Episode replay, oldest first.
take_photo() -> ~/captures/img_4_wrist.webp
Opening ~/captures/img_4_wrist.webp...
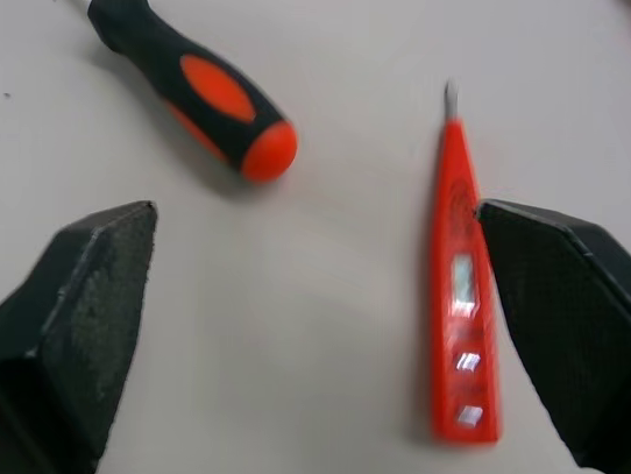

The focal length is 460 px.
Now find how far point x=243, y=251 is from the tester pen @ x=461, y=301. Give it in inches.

2.9 in

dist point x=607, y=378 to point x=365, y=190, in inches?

4.4 in

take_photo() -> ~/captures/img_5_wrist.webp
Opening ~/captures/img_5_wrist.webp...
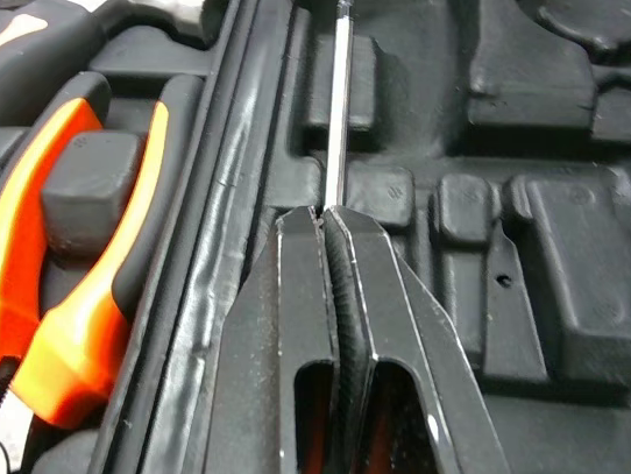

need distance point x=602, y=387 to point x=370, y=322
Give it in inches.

2.4 in

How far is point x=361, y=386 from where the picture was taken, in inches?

2.4 in

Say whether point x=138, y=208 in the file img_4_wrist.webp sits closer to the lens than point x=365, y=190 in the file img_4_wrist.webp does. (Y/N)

Y

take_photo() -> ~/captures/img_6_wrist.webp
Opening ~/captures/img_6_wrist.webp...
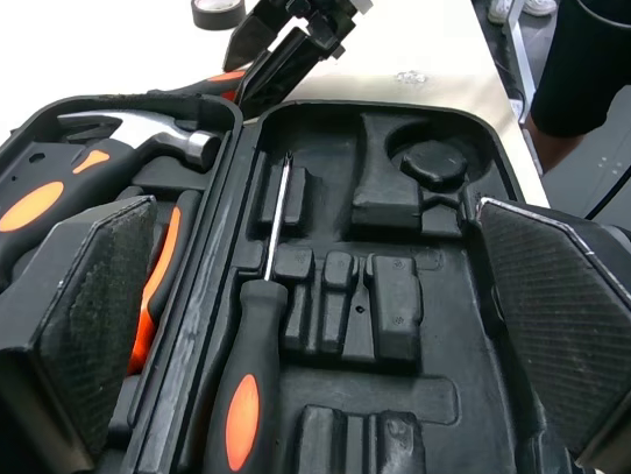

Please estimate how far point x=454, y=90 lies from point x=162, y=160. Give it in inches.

9.5 in

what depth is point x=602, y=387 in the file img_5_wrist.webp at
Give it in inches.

3.6 in

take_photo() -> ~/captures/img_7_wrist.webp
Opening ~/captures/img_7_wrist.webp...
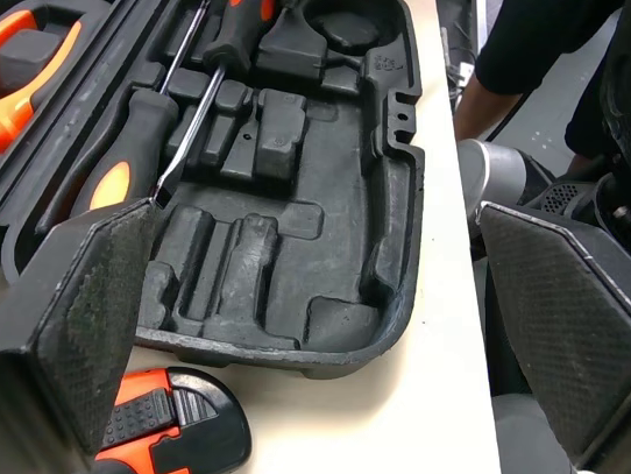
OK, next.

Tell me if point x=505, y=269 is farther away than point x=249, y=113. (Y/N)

N

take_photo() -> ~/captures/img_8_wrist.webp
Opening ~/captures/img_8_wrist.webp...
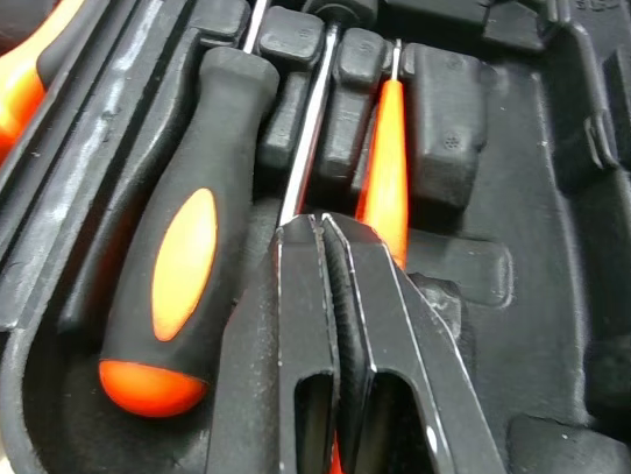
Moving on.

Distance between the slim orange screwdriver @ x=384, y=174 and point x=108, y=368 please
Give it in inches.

2.9 in

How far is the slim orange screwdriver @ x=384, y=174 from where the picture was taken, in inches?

4.4 in

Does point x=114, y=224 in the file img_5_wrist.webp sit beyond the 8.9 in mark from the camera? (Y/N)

N

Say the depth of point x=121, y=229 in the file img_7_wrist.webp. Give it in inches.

3.1 in

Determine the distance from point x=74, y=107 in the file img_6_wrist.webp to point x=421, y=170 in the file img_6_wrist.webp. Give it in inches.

8.7 in

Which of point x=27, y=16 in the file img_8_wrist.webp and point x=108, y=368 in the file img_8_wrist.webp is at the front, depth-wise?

point x=108, y=368 in the file img_8_wrist.webp

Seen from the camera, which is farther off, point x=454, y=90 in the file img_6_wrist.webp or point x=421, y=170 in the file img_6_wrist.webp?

point x=454, y=90 in the file img_6_wrist.webp

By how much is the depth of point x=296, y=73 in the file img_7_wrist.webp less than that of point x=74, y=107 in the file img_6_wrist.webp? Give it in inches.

1.6 in

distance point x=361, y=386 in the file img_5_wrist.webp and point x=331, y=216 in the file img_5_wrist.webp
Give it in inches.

1.5 in

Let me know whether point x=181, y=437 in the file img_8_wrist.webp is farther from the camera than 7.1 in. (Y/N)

N

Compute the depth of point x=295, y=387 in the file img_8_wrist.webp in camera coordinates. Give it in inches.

2.2 in

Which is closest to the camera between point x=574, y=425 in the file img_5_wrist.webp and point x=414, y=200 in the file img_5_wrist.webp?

point x=574, y=425 in the file img_5_wrist.webp

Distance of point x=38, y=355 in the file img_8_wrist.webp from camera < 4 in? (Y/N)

Y

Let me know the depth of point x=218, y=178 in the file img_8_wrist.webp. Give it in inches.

3.9 in

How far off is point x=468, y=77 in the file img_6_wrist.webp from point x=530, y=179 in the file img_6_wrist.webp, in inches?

5.5 in

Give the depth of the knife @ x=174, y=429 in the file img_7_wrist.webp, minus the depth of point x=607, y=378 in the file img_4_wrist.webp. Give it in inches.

3.1 in

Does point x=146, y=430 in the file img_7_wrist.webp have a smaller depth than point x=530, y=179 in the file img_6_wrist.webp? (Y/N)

Y

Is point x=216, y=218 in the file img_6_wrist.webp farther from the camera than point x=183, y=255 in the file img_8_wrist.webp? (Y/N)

Y

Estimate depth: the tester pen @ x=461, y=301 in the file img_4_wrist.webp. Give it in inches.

5.8 in

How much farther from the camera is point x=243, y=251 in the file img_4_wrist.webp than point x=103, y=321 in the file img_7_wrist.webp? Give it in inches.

3.2 in

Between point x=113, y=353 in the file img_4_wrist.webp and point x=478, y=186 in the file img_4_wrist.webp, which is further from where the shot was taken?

point x=478, y=186 in the file img_4_wrist.webp

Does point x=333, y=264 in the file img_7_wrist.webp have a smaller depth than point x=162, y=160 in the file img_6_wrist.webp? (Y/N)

Y

